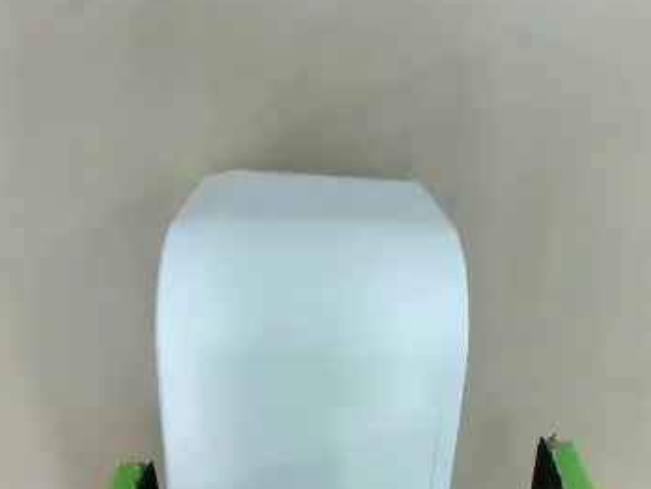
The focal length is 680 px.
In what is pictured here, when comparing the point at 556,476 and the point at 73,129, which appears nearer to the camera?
the point at 556,476

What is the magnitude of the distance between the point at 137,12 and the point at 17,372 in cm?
10.4

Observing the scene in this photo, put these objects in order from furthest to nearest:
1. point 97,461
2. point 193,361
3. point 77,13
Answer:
point 97,461 → point 77,13 → point 193,361

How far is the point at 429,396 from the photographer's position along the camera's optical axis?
10.5cm

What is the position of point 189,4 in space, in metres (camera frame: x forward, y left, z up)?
(0.151, 0.032, 0.057)

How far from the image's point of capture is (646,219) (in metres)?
0.169

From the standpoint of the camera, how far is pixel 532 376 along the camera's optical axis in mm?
181

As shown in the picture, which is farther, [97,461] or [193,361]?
[97,461]

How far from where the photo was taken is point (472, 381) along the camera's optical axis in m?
0.180

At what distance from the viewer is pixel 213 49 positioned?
0.506ft

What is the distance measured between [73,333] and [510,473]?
5.22 inches

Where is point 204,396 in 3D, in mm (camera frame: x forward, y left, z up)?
(103, 19, -24)

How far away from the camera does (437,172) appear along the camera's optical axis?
6.47 inches

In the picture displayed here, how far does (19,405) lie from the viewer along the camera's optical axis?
179 mm

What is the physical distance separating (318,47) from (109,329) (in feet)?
0.297

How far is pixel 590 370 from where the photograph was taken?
0.594 ft

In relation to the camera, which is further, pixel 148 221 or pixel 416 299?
pixel 148 221

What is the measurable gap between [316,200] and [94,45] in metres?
0.074

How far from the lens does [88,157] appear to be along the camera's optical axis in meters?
0.160

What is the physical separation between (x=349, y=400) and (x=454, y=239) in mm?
31

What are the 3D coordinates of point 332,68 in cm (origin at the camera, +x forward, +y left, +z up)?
(15.6, -0.2, 4.2)

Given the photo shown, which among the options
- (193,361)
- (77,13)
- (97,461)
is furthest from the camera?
(97,461)

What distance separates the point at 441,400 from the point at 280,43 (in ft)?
0.301
